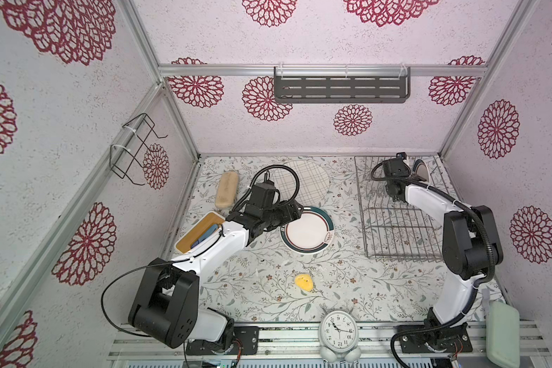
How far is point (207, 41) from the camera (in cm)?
87.6
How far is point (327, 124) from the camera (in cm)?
116.0
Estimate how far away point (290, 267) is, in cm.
90.2
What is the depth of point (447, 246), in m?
0.545
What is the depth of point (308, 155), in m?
1.244
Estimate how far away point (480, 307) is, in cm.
82.2
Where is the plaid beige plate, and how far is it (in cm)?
(314, 183), 112.3 cm
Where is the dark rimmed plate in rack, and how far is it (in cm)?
(420, 166), 104.8 cm
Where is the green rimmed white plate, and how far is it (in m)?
(304, 243), 0.936 m
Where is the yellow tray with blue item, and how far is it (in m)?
(211, 219), 0.951 m
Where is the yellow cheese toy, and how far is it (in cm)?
(304, 280), 84.4 cm
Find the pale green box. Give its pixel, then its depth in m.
(502, 327), 0.756 m
